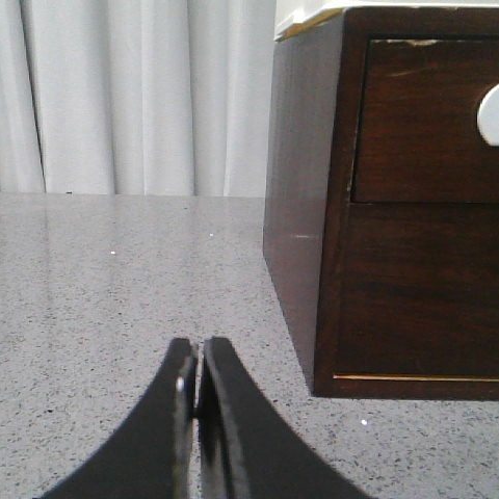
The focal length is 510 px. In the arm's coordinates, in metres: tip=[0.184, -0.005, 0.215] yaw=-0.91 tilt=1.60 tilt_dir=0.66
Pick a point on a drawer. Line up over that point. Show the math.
Drawer: pixel (421, 153)
Spot straight below the gripper: below the image
Error right in the image ≈ 0.113 m
Error up in the image ≈ 0.155 m
Image right, in the arm's axes = (cos(yaw), sin(yaw)) = (cos(-0.91), sin(-0.91)) = (0.614, -0.790)
Image up, in the arm's axes = (-sin(yaw), cos(yaw)) = (0.790, 0.614)
Move = error right × image right + error up × image up = 0.113 × (0.614, -0.790) + 0.155 × (0.790, 0.614) = (0.192, 0.006) m
New position = tip + move = (0.184, -0.005) + (0.192, 0.006) = (0.376, 0.001) m
Length of the move = √(0.192² + 0.006²) = 0.192 m
Lined up to begin with (within 0.02 m)? 0.192 ≥ 0.02, so no
